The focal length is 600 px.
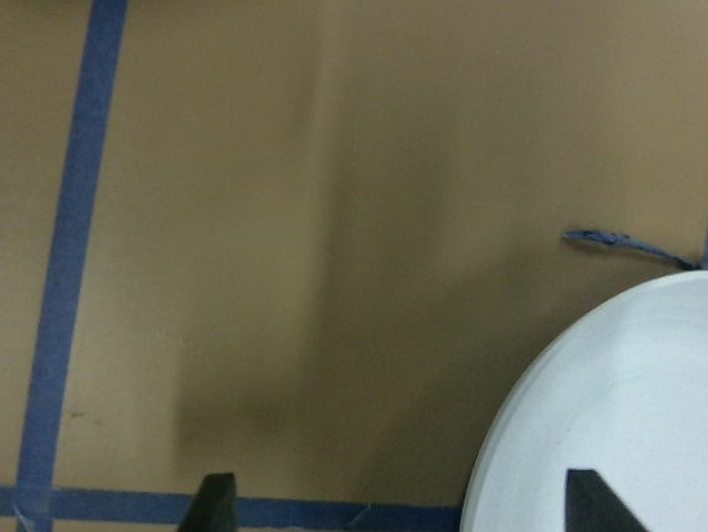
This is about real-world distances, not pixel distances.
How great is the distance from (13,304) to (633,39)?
0.831 ft

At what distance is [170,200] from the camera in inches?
7.76

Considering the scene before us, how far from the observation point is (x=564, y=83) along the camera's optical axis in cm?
23.8

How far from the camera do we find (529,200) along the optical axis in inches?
9.20

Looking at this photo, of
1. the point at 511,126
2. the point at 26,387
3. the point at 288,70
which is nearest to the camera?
the point at 26,387

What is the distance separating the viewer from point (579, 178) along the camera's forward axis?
0.788ft

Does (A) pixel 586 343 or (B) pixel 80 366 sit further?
(A) pixel 586 343

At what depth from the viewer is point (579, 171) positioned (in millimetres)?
240

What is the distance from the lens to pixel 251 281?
0.204m

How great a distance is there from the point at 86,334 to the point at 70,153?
0.058 m

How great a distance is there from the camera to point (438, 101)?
0.223 metres

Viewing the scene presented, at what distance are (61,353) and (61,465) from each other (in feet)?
0.118

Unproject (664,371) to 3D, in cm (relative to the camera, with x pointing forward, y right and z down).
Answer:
(24.7, 12.9, 4.4)

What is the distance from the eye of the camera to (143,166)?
0.195m

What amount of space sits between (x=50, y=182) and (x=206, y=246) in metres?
0.052

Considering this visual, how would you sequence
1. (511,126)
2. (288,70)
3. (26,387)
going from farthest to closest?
(511,126) > (288,70) > (26,387)

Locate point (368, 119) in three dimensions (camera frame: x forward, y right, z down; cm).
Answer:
(21.6, 0.5, -5.3)

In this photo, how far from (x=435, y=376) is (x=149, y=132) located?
0.434ft

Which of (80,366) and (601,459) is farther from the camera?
(601,459)

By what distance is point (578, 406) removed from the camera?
0.770 feet

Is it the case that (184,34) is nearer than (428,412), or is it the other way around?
(184,34)

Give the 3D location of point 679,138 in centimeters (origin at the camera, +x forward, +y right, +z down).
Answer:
(25.3, 13.8, -5.4)

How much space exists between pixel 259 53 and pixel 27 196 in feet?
0.290
